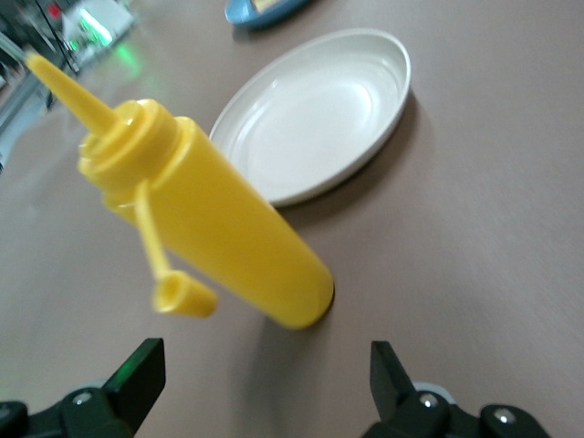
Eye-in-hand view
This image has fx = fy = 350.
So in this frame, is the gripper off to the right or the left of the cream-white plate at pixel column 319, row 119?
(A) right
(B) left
B
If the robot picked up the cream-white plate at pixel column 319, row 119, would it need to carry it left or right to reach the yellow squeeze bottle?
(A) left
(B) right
A
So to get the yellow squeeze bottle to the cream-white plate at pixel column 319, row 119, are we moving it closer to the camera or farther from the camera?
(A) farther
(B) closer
A
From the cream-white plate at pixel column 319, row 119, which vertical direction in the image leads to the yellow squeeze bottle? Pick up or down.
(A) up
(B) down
B
